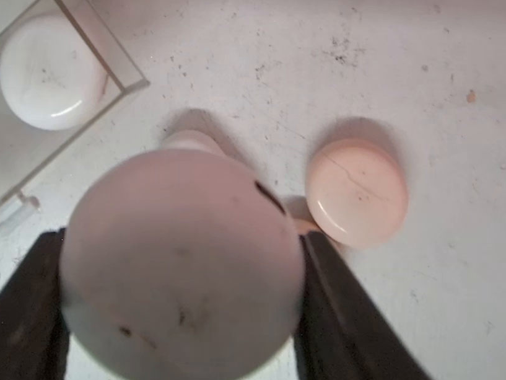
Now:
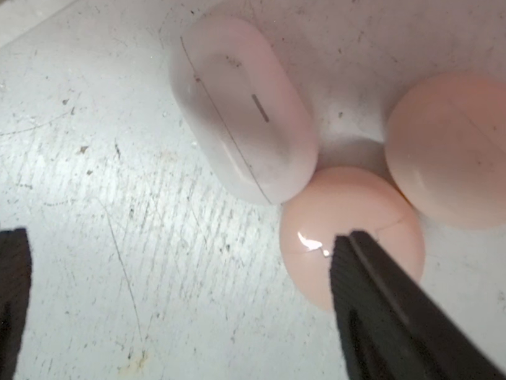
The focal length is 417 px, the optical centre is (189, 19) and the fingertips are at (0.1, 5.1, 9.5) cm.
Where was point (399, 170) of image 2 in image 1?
[317, 214]
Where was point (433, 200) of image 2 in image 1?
[343, 232]
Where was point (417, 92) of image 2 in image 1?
[316, 157]
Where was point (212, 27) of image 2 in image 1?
[177, 139]
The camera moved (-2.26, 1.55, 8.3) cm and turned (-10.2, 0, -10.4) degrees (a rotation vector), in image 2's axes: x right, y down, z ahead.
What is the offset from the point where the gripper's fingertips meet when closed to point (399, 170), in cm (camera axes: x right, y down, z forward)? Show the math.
In image 1: (317, 214)
Lens distortion: small
With the camera's turn undone = (317, 214) rotated by (10.2, 0, 10.4) degrees = (280, 148)
Parallax in x = 280 − 399 = -119 px
Pixels from centre = 280 − 189 = 91 px
Depth = (focal length × move right − pixels from centre × move ahead) / parallax = (417 × (-2.26) − 91 × 8.3) / (-119) = (-942.42 − 755.3) / (-119) = -1697.72 / (-119) = 14.3 cm
Right of the camera ≈ 7.2 cm
Down from the camera ≈ 4.9 cm
Offset = (right, down, depth) − fingertips = (7.2, 4.9, 14.3) − (0.1, 5.1, 9.5) = (7.1, -0.2, 4.8) cm
Is that point where the fingertips would close? no
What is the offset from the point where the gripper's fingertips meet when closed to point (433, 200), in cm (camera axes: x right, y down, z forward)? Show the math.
In image 1: (343, 232)
Lens distortion: small
With the camera's turn undone = (343, 232) rotated by (10.2, 0, 10.4) degrees = (300, 167)
Parallax in x = 300 − 433 = -133 px
Pixels from centre = 300 − 189 = 111 px
Depth = (focal length × move right − pixels from centre × move ahead) / parallax = (417 × (-2.26) − 111 × 8.3) / (-133) = (-942.42 − 921.3) / (-133) = -1863.72 / (-133) = 14.0 cm
Right of the camera ≈ 8.2 cm
Down from the camera ≈ 5.7 cm
Offset = (right, down, depth) − fingertips = (8.2, 5.7, 14.0) − (0.1, 5.1, 9.5) = (8.1, 0.6, 4.5) cm
Is that point where the fingertips would close? no
